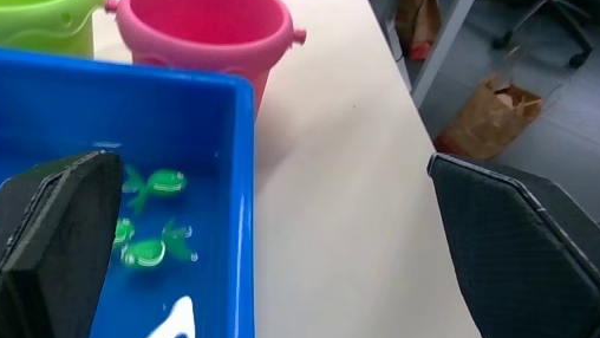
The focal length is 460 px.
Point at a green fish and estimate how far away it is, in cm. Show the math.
Pixel: (144, 254)
Opposite edges: (123, 251), (184, 240)
Size in the image = sqrt((184 - 123)^2 + (251 - 240)^2) = 62 px
Actual size ≈ 3.1 cm
Depth = focal length * actual size / size in the image = 460 * 3.1 / 62 = 23.0 cm
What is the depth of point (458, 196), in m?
0.09
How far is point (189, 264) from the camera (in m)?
0.22
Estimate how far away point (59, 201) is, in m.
0.07
